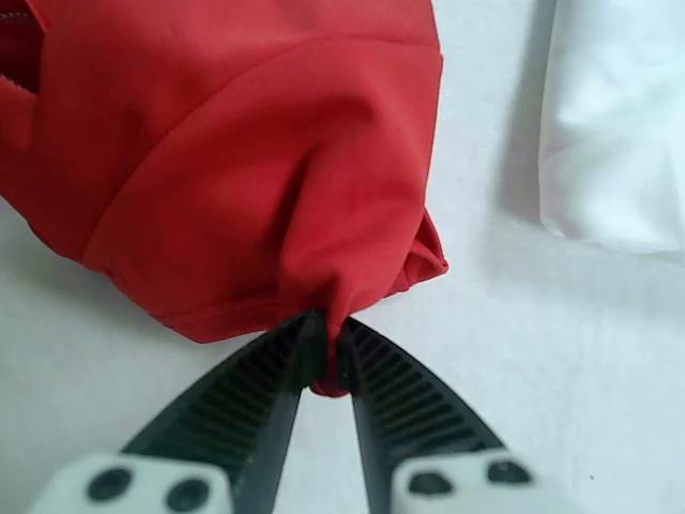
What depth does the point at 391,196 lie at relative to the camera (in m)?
0.139

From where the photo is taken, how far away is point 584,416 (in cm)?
17.6

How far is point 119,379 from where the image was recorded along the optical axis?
16.7cm

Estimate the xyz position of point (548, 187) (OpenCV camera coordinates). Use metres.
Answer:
(0.065, -0.023, 0.161)

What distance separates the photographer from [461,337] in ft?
0.579

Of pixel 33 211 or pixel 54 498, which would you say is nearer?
pixel 54 498

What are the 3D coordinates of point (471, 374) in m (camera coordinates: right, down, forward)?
(0.043, 0.042, 0.175)

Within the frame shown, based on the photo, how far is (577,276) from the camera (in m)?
0.182

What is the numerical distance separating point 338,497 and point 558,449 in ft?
0.263

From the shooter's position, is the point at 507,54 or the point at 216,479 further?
the point at 507,54

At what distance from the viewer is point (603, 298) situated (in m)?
0.182

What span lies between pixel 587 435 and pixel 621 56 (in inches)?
5.45

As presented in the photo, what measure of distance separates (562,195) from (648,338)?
71mm

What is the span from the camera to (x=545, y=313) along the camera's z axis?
18.0 cm

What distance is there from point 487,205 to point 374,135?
71 millimetres

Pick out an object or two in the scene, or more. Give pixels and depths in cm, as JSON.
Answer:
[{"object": "red shirt", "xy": [257, 162], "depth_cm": 13.1}]

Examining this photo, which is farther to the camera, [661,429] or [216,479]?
[661,429]

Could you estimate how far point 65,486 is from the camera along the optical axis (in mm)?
70
